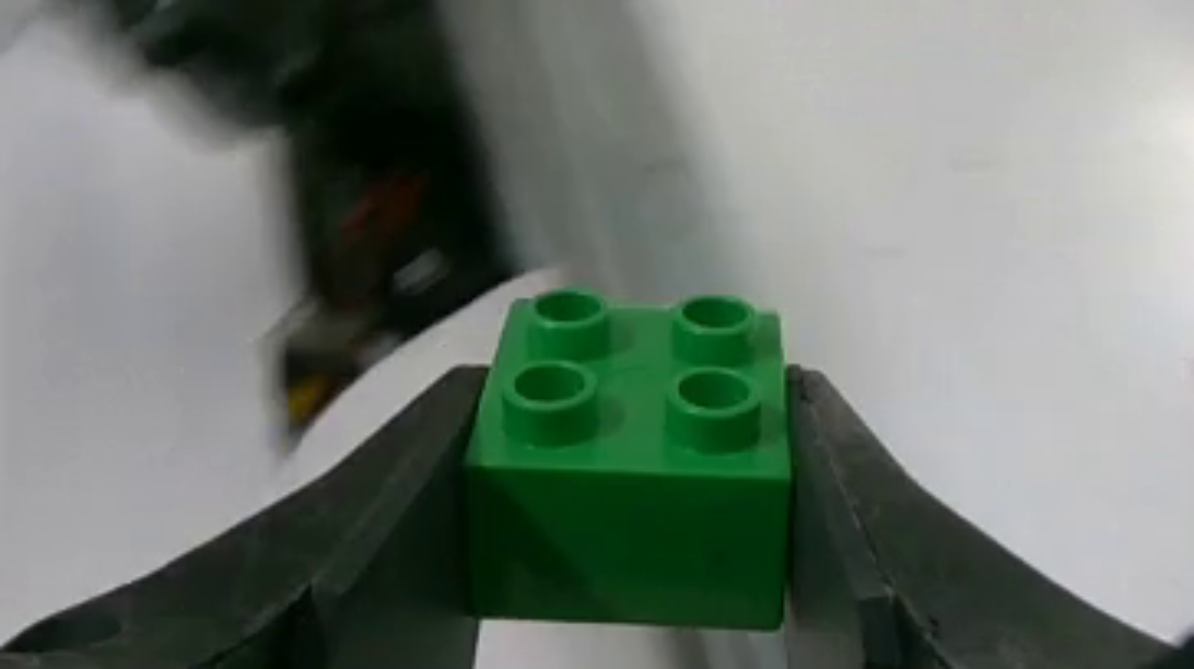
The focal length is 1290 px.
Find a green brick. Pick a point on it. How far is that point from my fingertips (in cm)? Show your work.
Where the fingertips would meet: pixel (634, 399), depth ≈ 14.9 cm
Green brick: pixel (631, 473), depth ≈ 11.9 cm
Ahead = object depth - fingertip depth = 11.9 - 14.9 = -3.0 cm
Right of the fingertips ≈ 0.1 cm
Down from the fingertips ≈ 0.3 cm
Distance = √(ahead² + right² + down²) = √((-3.0)² + 0.1² + 0.3²) = 3.0 cm
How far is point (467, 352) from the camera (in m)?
0.480
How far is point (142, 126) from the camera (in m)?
0.661
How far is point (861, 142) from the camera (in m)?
0.428
